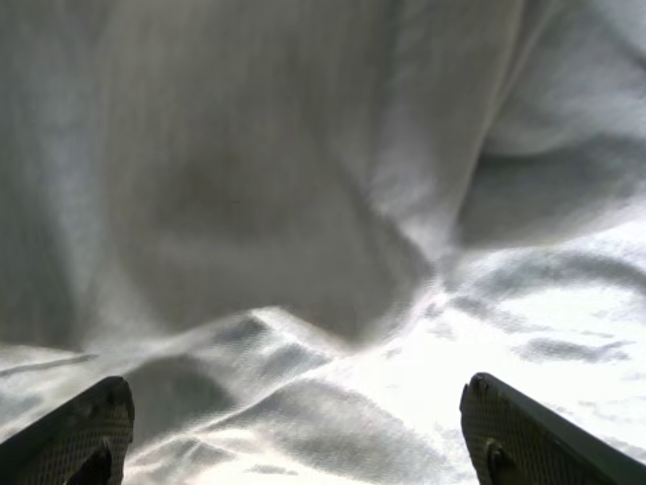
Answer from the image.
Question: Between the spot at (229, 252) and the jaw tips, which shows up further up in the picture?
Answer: The spot at (229, 252).

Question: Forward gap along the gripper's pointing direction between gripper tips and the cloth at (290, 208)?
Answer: About 2.8cm.

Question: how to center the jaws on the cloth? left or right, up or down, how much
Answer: 0.1cm to the left; 3.3cm up.

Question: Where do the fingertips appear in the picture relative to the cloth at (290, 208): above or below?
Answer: Below.

